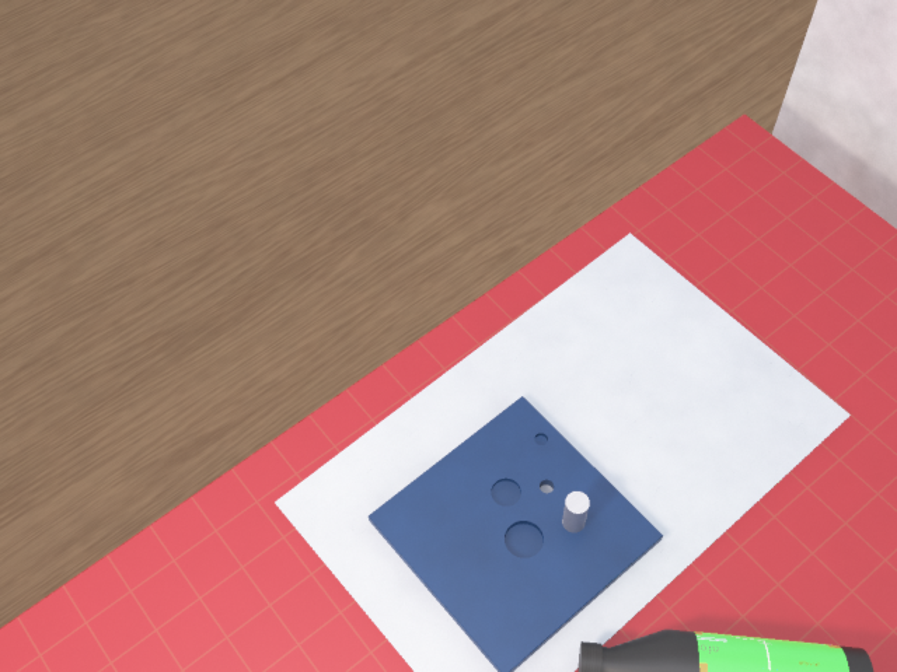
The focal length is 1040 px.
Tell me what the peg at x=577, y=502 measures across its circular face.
0.016 metres
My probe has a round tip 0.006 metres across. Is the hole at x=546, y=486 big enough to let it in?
Yes
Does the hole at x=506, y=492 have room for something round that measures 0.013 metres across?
Yes
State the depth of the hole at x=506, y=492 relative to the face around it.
0.004 metres
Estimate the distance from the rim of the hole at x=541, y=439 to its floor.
0.004 metres
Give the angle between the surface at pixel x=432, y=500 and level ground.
0°
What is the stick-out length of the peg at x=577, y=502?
0.036 metres
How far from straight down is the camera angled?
32°
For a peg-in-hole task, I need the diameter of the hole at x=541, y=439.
0.010 metres
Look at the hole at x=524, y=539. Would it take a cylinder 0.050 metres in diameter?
No
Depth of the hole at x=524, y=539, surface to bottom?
0.006 metres
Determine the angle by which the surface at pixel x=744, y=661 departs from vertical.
78°
